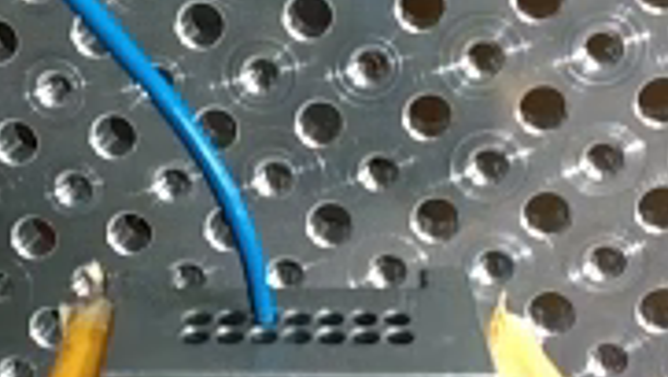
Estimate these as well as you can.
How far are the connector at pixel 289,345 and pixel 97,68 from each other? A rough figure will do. Around 10 cm
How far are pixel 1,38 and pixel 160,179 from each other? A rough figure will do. Around 4 cm
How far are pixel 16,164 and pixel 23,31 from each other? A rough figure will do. Around 3 cm
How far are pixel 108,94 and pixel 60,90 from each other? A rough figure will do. Around 1 cm
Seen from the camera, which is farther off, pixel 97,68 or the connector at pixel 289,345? Pixel 97,68
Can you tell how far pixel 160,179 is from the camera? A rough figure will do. Around 21 cm
